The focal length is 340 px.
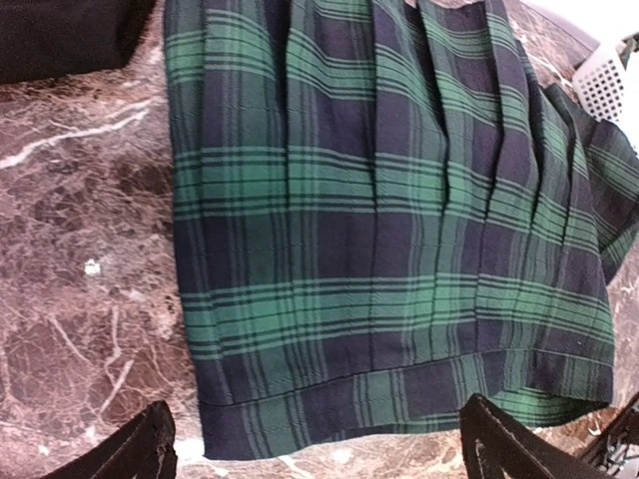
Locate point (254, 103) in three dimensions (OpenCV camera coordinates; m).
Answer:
(-0.032, -0.077, 0.180)

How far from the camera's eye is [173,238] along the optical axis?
0.19 meters

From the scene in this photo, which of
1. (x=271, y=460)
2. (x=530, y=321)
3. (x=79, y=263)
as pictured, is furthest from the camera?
(x=530, y=321)

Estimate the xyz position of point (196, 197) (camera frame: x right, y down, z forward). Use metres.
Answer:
(-0.065, -0.025, 0.185)

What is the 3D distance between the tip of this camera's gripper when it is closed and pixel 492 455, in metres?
0.05

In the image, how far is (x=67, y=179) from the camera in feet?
0.59

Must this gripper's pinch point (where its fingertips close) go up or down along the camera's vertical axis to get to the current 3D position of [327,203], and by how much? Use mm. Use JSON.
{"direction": "up", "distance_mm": 77}

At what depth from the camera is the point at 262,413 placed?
177 mm

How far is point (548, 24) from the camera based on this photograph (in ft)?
1.36

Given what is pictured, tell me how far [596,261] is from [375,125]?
263mm

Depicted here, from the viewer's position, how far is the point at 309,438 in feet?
0.61

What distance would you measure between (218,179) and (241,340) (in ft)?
0.30

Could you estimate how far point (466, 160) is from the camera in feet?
0.78

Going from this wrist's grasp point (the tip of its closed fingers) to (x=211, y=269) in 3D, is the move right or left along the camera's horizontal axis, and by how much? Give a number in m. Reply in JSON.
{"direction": "left", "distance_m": 0.059}

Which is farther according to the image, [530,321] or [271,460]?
[530,321]

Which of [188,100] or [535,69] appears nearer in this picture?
[188,100]

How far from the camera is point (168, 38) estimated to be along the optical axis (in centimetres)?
17.9

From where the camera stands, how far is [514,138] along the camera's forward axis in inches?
9.42

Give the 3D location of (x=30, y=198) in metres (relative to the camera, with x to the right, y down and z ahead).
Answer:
(-0.181, -0.028, 0.168)

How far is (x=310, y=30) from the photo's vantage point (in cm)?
20.5

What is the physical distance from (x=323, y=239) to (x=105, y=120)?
0.17m

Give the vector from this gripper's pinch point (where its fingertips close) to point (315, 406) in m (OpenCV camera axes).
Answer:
(0.000, 0.047, 0.100)

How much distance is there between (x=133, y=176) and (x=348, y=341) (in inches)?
6.87

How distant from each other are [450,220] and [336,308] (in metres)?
0.10

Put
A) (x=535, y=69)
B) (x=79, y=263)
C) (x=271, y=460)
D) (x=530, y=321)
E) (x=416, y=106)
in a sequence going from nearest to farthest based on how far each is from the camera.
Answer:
(x=79, y=263) < (x=271, y=460) < (x=416, y=106) < (x=530, y=321) < (x=535, y=69)

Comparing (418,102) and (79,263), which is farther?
(418,102)

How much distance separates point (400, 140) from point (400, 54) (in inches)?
2.81
